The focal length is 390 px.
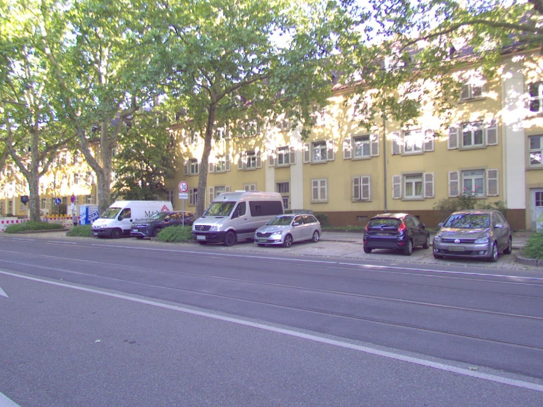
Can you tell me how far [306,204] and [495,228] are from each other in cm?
1879

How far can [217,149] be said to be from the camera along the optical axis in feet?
120

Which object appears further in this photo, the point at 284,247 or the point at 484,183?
the point at 484,183

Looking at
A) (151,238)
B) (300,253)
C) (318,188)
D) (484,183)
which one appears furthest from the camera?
(318,188)

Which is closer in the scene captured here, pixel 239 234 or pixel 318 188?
pixel 239 234

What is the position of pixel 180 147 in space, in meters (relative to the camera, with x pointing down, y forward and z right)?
(-5.60, 39.39, -9.31)

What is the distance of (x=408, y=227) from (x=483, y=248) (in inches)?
107

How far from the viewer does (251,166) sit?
3461 centimetres

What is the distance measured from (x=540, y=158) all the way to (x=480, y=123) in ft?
22.9

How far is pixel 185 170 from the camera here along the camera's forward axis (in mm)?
38881

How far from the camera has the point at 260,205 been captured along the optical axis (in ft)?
67.0

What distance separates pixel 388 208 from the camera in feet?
90.9

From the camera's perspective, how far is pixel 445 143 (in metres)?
25.8

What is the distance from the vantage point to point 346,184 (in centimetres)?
2941

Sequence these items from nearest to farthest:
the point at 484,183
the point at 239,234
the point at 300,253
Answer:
the point at 300,253 < the point at 239,234 < the point at 484,183

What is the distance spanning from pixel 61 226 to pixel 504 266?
135 ft

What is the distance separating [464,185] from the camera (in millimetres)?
25366

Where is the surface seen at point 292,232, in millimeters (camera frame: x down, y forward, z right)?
(1295, 17871, 922)

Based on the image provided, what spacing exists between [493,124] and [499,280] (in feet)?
61.7

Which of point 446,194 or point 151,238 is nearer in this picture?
point 151,238

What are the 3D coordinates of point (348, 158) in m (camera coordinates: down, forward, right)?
(-3.17, 29.26, 5.57)

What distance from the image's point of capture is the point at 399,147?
27.3 meters

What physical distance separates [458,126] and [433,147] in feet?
5.98
